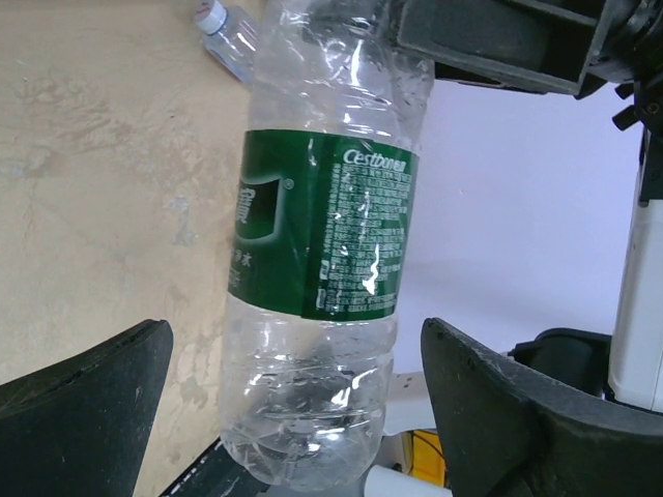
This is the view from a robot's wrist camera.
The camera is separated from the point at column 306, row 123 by 13.2 cm.
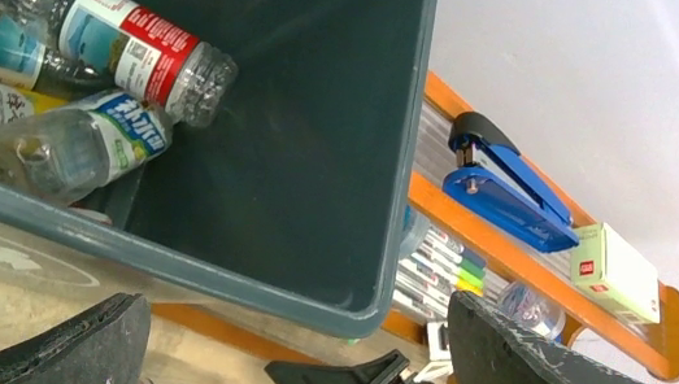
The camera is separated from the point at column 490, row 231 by 42.6 cm.
